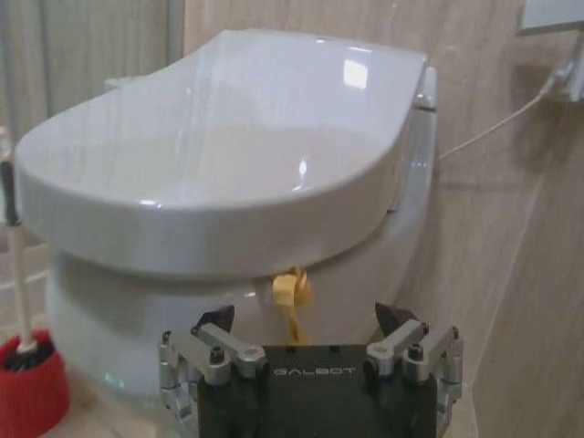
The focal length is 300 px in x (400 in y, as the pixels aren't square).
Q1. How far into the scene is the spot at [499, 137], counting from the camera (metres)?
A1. Roughly 0.63 metres.

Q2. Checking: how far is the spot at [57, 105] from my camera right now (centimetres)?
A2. About 72 centimetres.

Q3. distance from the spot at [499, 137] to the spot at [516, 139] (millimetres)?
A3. I get 29 millimetres.

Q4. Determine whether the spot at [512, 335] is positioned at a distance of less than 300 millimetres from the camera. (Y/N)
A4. N

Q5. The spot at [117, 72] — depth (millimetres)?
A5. 850 millimetres.

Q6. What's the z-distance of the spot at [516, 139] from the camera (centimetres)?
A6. It's about 62 centimetres away.

